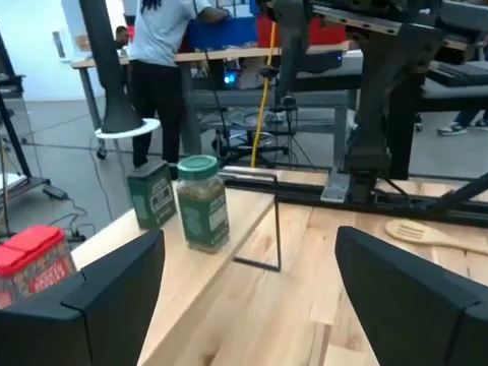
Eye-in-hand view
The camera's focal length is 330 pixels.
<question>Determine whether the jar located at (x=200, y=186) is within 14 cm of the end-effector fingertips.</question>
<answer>No.</answer>
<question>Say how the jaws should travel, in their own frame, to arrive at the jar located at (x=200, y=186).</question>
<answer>3.8 cm to the left, 6.7 cm down, 24.0 cm forward.</answer>
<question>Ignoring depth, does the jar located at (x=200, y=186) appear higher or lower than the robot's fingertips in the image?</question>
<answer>Higher.</answer>
